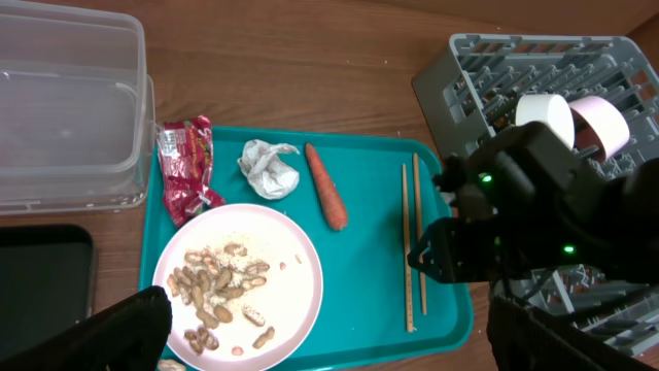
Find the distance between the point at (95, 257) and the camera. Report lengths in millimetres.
355

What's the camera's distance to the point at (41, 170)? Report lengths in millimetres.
299

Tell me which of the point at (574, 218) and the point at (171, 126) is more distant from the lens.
point at (171, 126)

